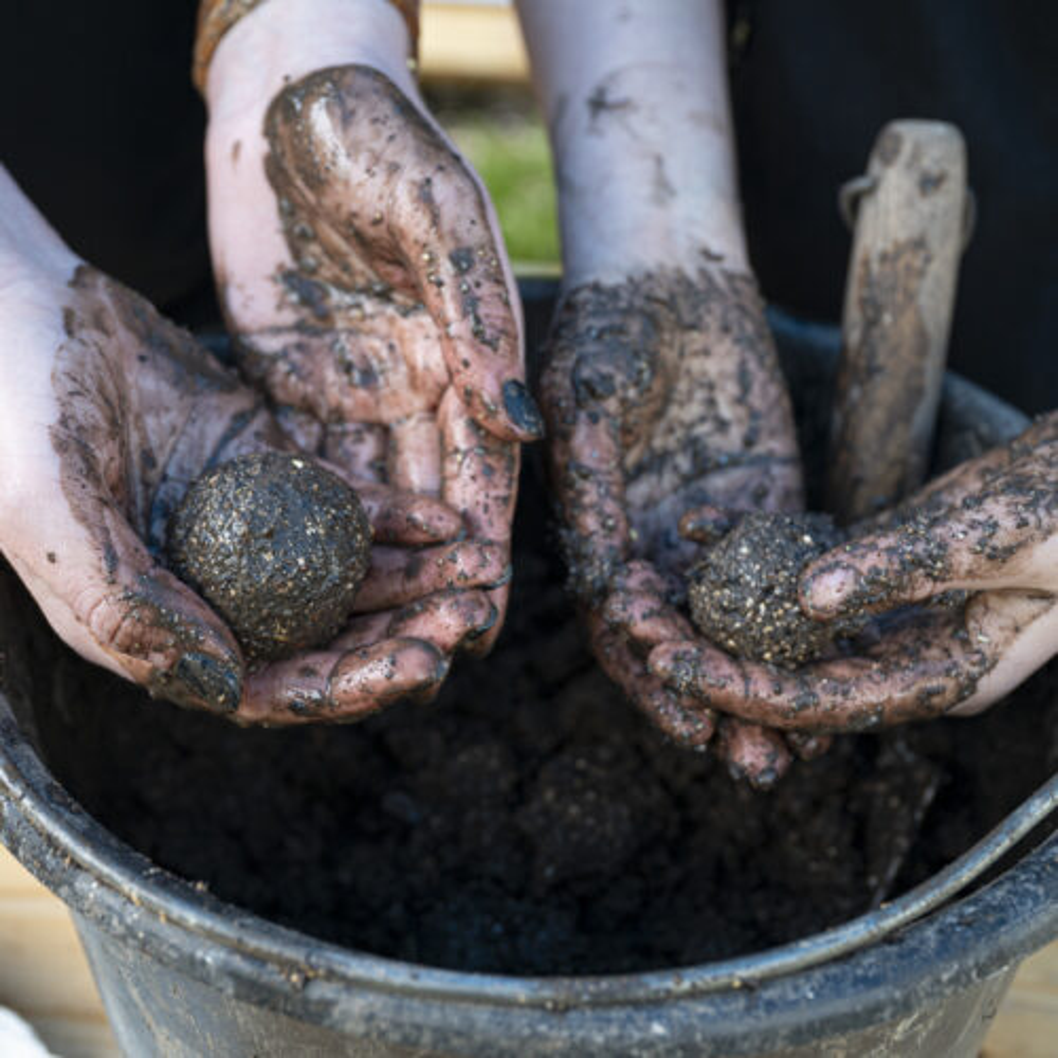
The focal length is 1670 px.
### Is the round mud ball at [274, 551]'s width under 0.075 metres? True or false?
true

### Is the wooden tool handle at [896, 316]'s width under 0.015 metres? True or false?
false

